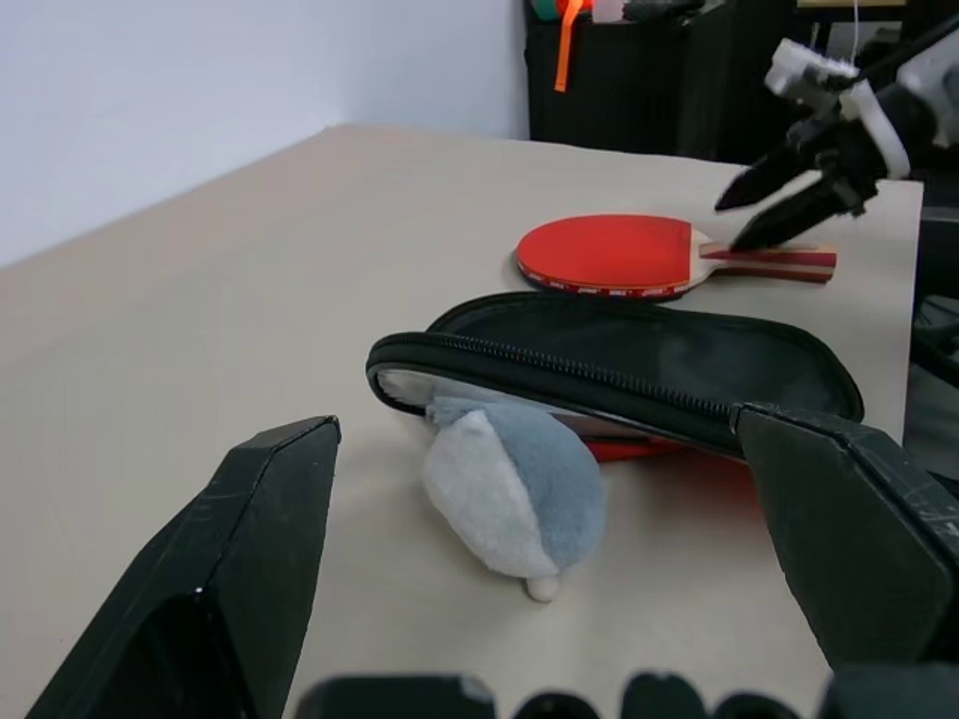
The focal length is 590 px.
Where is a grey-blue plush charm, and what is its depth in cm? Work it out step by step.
Position in the image: (511, 475)
Edges: (427, 408), (590, 551)
Size in pixels = sqrt((590 - 427)^2 + (551 - 408)^2) = 217 px
Physical size ≈ 8.8 cm
Depth = focal length * physical size / size in pixels = 590 * 8.8 / 217 = 23.9 cm
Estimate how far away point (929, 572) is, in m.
0.06
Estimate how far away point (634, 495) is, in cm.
27.6
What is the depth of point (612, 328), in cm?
36.1
